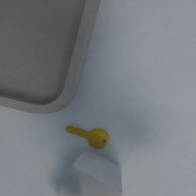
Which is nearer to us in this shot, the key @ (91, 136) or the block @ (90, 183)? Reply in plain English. The block sits closer.
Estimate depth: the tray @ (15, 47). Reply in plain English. The camera is 23.1 centimetres from the tray @ (15, 47).
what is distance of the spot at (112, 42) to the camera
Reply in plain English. Somewhere near 22.5 centimetres.
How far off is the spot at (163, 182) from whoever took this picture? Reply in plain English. Roughly 21.8 centimetres.
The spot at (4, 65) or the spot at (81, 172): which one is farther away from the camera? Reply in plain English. The spot at (4, 65).
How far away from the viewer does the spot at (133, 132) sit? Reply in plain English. Maybe 22.2 centimetres.
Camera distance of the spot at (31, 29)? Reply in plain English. Roughly 23.0 centimetres.
